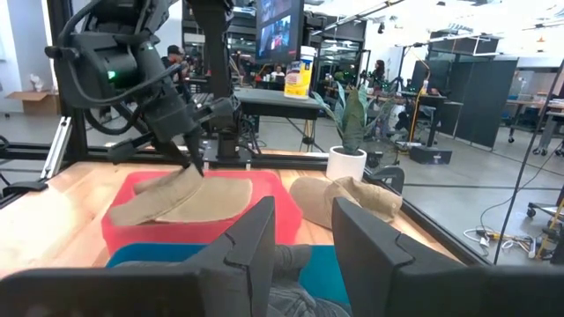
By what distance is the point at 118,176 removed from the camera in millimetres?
631

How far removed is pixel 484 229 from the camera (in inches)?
91.19

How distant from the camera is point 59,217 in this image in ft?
1.511

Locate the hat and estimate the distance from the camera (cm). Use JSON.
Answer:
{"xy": [185, 202], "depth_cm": 40.2}

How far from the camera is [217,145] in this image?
843mm

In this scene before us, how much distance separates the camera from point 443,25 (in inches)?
181.96

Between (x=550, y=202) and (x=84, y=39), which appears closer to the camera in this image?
(x=84, y=39)

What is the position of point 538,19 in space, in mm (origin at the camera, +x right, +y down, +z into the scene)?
(3821, -2072, 4198)

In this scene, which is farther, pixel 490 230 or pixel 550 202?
pixel 550 202

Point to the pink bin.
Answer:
[134, 236]

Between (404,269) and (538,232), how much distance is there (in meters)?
3.240

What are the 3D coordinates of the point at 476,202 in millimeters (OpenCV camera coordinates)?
(1968, 432, 2835)

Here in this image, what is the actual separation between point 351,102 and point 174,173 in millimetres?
424

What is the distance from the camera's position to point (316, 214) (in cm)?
52.4

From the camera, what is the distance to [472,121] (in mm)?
4662

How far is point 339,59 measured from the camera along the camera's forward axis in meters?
5.049

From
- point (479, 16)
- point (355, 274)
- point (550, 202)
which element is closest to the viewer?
point (355, 274)

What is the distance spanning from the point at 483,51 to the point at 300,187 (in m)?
5.393

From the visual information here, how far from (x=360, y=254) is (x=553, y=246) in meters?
3.013
